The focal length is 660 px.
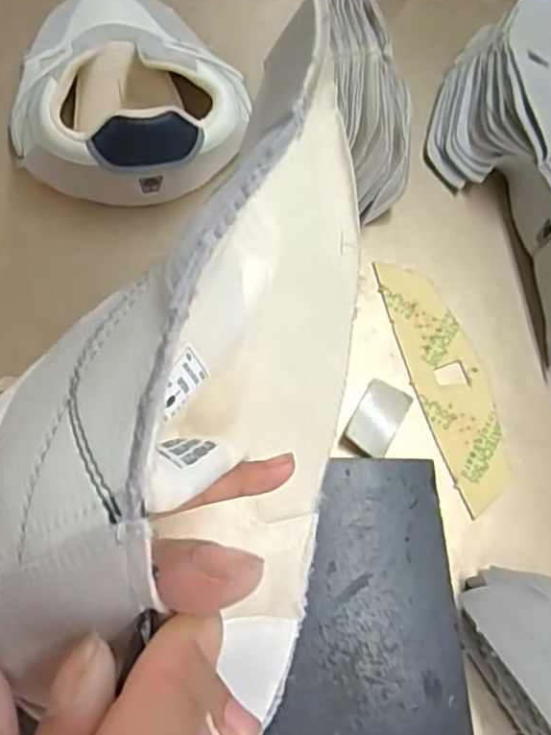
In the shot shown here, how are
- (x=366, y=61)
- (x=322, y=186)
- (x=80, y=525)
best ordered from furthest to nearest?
(x=366, y=61) > (x=322, y=186) > (x=80, y=525)

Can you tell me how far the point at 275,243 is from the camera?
0.268m

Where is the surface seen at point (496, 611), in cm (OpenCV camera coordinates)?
(12.2, 13.5, 37.8)

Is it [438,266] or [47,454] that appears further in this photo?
[438,266]

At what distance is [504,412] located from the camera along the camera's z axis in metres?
0.476

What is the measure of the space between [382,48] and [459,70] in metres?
0.098

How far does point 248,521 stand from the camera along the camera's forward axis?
0.284 metres

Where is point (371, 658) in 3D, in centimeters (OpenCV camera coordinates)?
(5.2, 16.2, 37.5)

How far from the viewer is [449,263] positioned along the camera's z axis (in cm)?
51.5

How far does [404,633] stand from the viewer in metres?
0.382

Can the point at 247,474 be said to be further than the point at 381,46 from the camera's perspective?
No

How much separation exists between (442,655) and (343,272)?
0.232 meters

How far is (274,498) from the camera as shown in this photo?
285mm

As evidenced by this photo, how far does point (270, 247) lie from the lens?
0.865ft

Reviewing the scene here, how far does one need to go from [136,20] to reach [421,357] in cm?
36.7

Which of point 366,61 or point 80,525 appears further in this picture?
point 366,61

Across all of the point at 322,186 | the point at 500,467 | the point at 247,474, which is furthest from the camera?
the point at 500,467

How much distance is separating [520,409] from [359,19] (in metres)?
0.331

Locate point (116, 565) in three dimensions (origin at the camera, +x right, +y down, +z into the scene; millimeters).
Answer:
(-31, 38, 126)

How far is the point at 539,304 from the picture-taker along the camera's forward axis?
517 mm

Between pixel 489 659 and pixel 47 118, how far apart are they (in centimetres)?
44.6

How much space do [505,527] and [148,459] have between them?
373mm

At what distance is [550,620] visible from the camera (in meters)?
0.369
